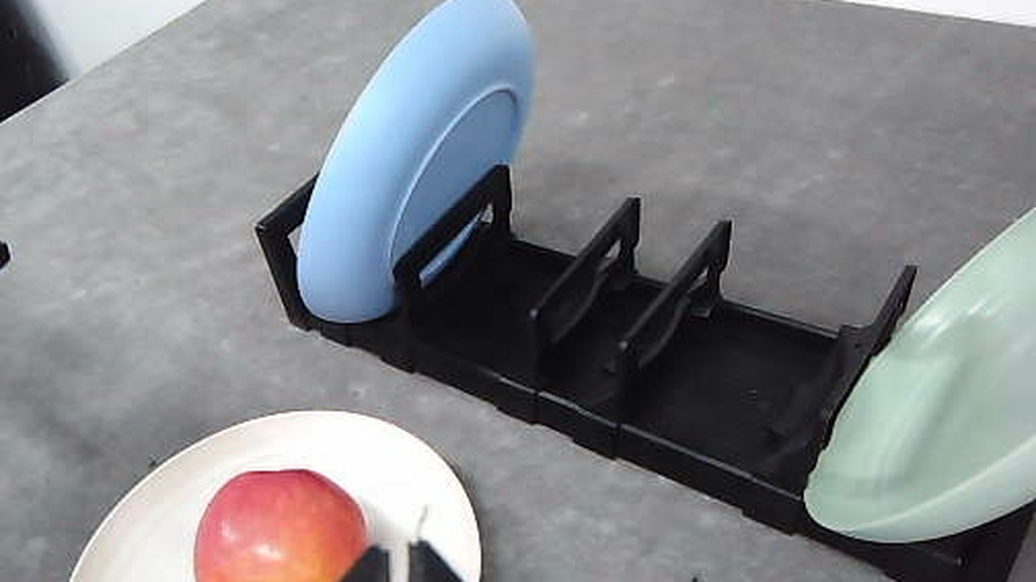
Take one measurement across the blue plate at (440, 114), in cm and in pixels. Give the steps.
Physical size: about 18.0 cm
Edges: (302, 292), (520, 17)
Size in the image = sqrt((520 - 302)^2 + (292 - 17)^2) = 351 px
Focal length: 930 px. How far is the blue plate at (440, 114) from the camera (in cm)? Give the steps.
Depth = focal length * physical size / size in the image = 930 * 18.0 / 351 = 47.7 cm
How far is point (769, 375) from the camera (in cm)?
48.2
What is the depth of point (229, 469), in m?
0.501
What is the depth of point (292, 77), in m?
0.842
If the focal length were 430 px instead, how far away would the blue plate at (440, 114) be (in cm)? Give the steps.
Depth = focal length * physical size / size in the image = 430 * 18.0 / 351 = 22.1 cm
